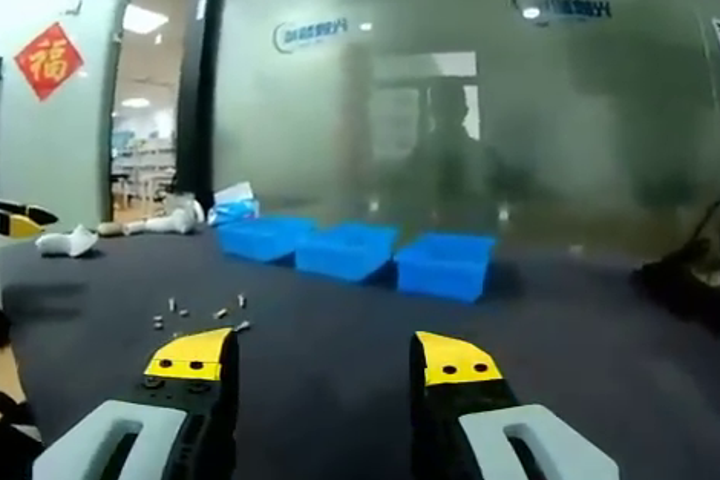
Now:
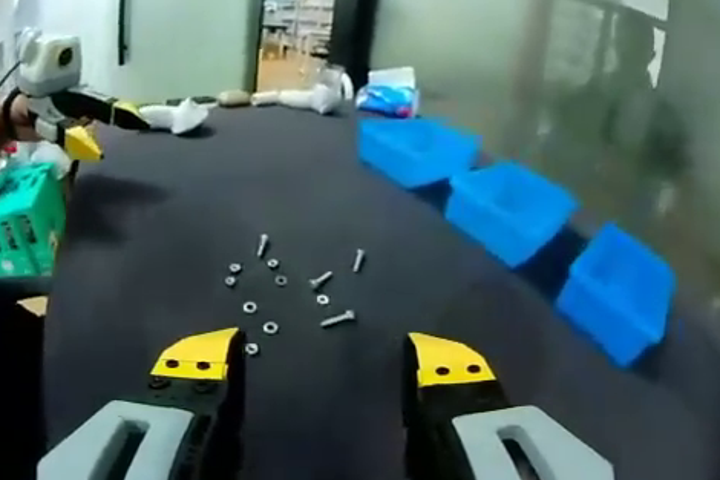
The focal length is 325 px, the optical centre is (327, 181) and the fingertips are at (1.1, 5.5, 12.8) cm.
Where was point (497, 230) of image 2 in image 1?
[341, 261]
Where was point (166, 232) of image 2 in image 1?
[97, 310]
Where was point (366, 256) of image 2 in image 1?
[246, 299]
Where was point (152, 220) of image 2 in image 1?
[83, 303]
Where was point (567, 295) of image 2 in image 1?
[403, 277]
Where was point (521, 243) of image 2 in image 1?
[363, 263]
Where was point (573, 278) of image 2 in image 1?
[401, 263]
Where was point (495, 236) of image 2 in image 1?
[340, 266]
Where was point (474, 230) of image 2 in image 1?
[321, 268]
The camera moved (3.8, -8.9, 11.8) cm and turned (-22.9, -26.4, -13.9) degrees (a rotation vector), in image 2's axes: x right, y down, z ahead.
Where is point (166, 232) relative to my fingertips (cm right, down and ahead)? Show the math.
Match in image 1: (97, 310)
Lens distortion: too large to triangulate
Depth by eye ≈ 28.0 cm
Right of the camera ≈ -15.3 cm
Down from the camera ≈ 4.8 cm
Offset = (right, down, depth) - fingertips = (-15.3, 4.8, 28.0) - (1.1, 5.5, 12.8) = (-16.4, -0.7, 15.2) cm
Between the fingers? no
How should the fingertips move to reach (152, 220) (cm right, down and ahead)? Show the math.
Match in image 1: (83, 303)
Lens distortion: too large to triangulate
Depth by eye ≈ 29.1 cm
Right of the camera ≈ -17.5 cm
Down from the camera ≈ 3.8 cm
Offset = (right, down, depth) - fingertips = (-17.5, 3.8, 29.1) - (1.1, 5.5, 12.8) = (-18.6, -1.7, 16.3) cm
Between the fingers? no
